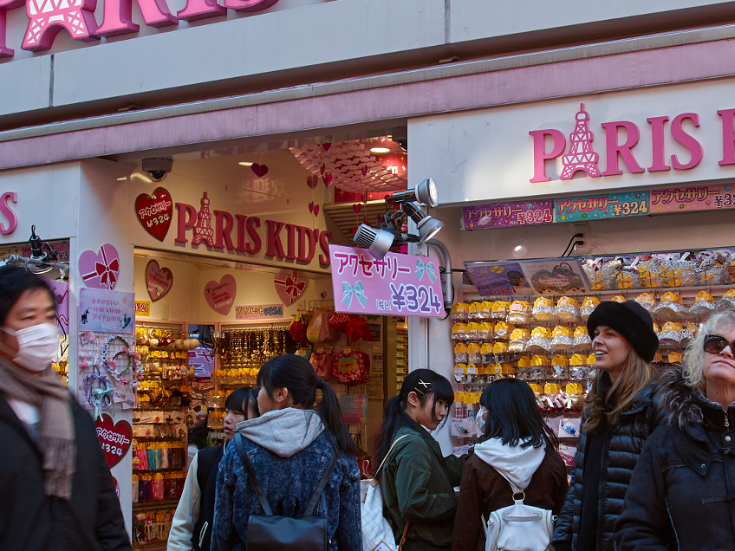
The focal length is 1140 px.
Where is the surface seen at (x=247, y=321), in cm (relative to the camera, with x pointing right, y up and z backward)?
(-107, -43, -1068)

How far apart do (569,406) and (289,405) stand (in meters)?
2.46

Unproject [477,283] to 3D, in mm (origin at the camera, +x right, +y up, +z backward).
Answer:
(681, -51, -7008)

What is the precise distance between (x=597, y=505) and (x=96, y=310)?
203 inches

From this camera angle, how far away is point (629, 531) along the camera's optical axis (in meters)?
3.63

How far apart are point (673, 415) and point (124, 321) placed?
234 inches

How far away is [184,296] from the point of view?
1013 cm

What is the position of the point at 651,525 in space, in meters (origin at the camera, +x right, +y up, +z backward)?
(0.93, -0.82, -3.62)

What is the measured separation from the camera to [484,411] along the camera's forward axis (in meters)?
5.13

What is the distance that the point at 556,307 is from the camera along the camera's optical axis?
6729mm

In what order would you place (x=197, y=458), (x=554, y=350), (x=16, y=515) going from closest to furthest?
(x=16, y=515), (x=197, y=458), (x=554, y=350)

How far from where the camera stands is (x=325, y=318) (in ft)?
34.2

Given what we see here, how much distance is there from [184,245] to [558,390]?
3.98 metres

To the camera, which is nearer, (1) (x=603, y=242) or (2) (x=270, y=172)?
(1) (x=603, y=242)

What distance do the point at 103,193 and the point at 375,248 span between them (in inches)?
123

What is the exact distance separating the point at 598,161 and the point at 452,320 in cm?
141

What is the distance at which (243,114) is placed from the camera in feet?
25.7

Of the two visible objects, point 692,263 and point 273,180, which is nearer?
point 692,263

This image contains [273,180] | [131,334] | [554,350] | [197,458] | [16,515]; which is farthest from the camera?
[273,180]

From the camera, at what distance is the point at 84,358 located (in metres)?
8.55

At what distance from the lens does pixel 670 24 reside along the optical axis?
6308mm

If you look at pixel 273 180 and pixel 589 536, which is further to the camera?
pixel 273 180

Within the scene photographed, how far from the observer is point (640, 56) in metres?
6.21
